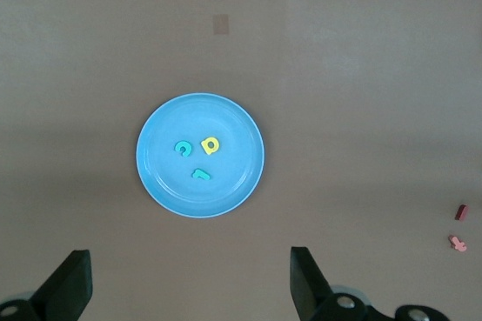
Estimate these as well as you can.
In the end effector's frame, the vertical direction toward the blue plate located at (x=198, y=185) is down.
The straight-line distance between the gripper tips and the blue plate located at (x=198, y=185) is 38.4cm.
